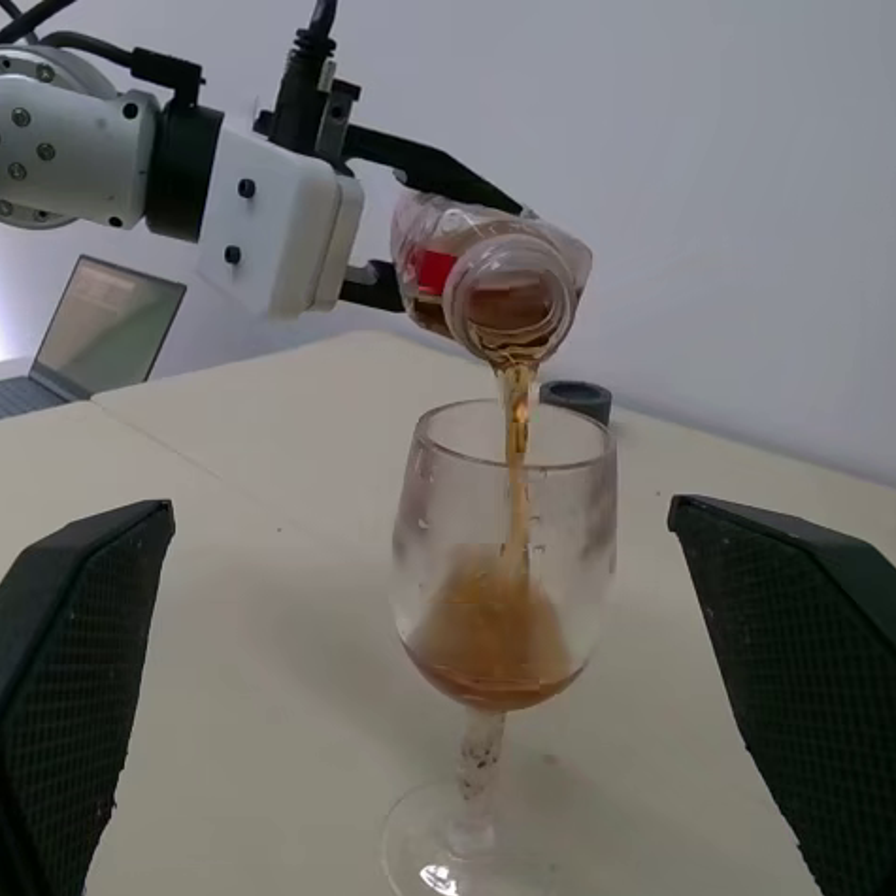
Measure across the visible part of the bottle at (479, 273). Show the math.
Real size ≈ 4.1 cm
Opposite edges: (445, 335), (513, 215)
Apparent size = √((513 - 445)² + (335 - 215)²) = 138 px
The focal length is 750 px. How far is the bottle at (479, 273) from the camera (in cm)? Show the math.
Depth = focal length × real size / apparent size = 750 × 4.1 / 138 = 22.3 cm
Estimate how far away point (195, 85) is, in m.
0.24
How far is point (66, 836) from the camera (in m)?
0.07
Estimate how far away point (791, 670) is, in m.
0.08
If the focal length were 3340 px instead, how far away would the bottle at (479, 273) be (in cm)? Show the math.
Depth = focal length × real size / apparent size = 3340 × 4.1 / 138 = 99.2 cm
